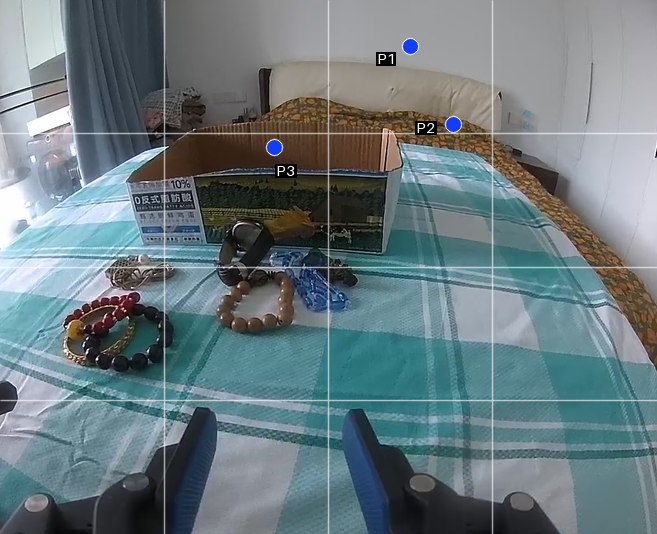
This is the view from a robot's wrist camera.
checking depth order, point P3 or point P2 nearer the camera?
point P3
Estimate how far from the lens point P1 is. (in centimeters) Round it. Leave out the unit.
210
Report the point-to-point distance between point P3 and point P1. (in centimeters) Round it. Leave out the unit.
228
